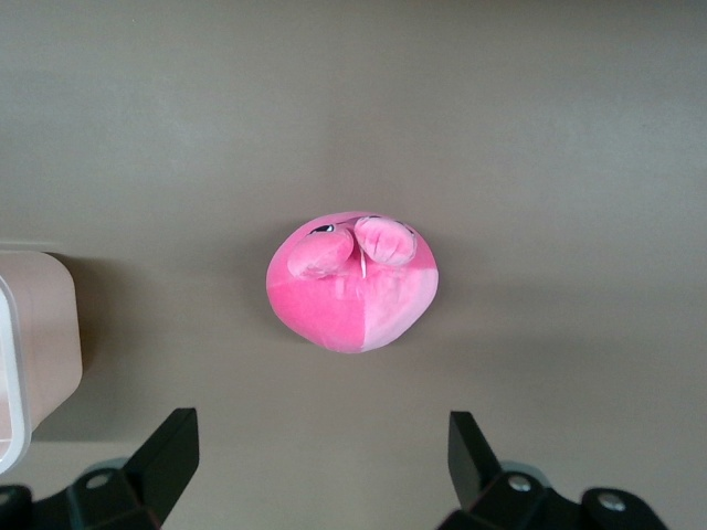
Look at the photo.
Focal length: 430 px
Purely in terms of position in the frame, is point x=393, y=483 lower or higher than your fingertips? lower
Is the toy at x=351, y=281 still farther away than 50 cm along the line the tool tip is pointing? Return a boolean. false
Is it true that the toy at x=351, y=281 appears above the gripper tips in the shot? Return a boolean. true
